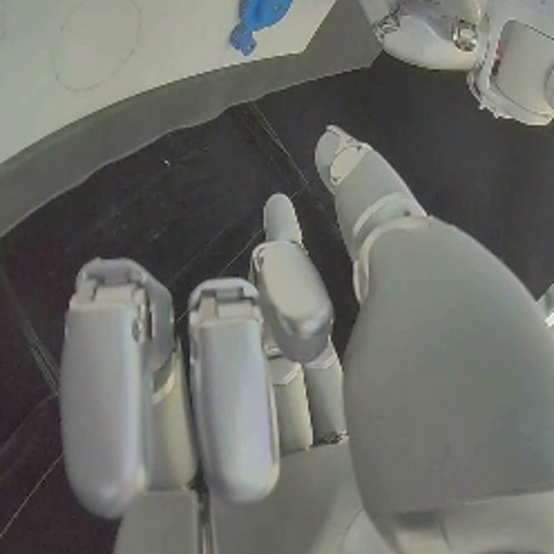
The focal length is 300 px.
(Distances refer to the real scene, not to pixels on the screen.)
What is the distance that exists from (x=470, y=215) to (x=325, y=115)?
592mm

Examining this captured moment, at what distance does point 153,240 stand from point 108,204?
0.136 metres

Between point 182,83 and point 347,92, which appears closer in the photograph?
point 182,83

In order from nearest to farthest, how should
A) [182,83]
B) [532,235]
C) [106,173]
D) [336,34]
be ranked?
[182,83]
[336,34]
[106,173]
[532,235]

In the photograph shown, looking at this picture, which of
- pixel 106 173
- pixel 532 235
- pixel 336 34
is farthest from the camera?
pixel 532 235

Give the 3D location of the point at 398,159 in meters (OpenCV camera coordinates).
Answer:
(0.394, -0.317, 0.912)

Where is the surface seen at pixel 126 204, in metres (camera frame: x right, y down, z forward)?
(-0.387, -0.139, 0.729)

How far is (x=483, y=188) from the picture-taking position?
0.863 meters

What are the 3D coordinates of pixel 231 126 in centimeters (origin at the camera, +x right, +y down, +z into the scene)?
(-16.3, -38.6, 94.8)

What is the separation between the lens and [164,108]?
28.4cm

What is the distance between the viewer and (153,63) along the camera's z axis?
22.0 cm

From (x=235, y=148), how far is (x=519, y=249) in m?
1.089

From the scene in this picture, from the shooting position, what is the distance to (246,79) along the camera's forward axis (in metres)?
0.362

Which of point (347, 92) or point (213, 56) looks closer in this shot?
point (213, 56)

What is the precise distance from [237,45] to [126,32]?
0.394 feet

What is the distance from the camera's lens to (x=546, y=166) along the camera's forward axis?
76.4cm

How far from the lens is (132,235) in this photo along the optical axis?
0.726 meters

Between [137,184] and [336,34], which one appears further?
[137,184]

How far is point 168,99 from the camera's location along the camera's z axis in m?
0.277

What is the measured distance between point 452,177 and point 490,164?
15.0 cm

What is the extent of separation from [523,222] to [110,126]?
1.231 metres

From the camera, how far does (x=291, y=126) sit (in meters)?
0.976

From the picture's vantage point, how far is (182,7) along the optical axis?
19.3cm
